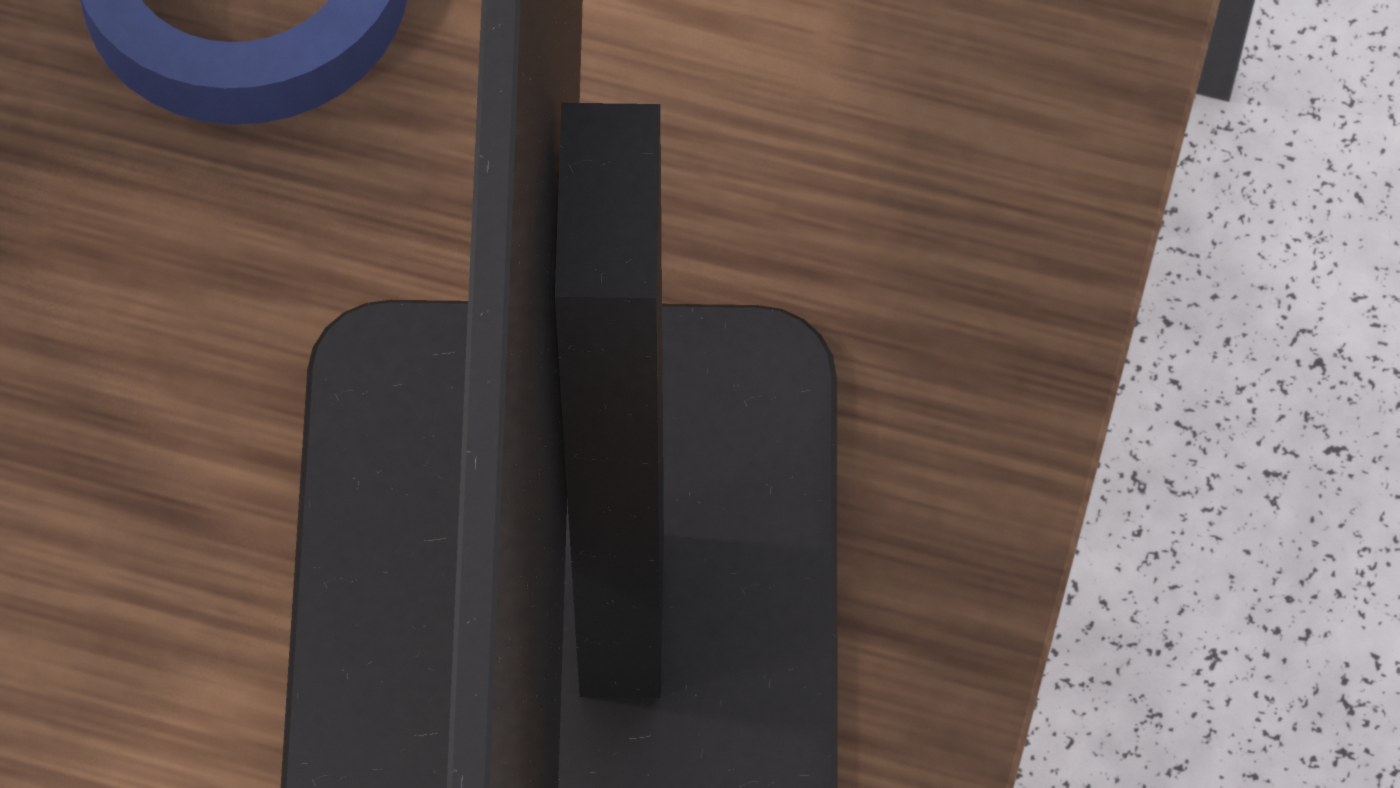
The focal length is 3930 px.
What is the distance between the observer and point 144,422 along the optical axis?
1261mm

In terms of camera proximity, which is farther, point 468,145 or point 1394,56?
point 1394,56

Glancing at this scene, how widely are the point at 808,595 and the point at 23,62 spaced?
0.327 meters

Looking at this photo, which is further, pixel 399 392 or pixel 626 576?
pixel 399 392

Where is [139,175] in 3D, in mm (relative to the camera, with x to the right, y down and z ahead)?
(-186, -72, 1300)

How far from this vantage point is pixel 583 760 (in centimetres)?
120.1

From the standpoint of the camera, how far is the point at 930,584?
1.238 meters

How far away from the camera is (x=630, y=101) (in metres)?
1.313

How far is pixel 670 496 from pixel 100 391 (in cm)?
18.9

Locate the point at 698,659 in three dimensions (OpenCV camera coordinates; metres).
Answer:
(0.000, 0.082, 1.215)

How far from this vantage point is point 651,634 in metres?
1.163

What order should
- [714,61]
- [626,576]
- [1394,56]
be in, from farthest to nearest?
1. [1394,56]
2. [714,61]
3. [626,576]

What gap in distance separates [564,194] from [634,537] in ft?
0.494

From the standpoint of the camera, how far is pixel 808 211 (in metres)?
1.296

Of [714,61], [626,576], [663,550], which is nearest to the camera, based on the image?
[626,576]

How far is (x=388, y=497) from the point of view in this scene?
123.9 cm

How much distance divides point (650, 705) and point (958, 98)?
0.800 ft

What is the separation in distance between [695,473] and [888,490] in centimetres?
6.2

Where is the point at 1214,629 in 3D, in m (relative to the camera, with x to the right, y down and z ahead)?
(0.267, 0.122, 2.035)

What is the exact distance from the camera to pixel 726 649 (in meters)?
1.217

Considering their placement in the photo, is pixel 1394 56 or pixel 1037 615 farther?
pixel 1394 56

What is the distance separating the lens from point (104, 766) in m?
1.210

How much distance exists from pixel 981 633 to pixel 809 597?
0.182ft
